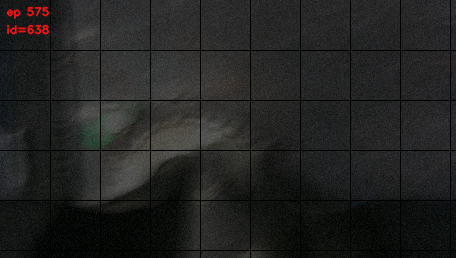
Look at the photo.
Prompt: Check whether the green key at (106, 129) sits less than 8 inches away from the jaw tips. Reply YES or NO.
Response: YES

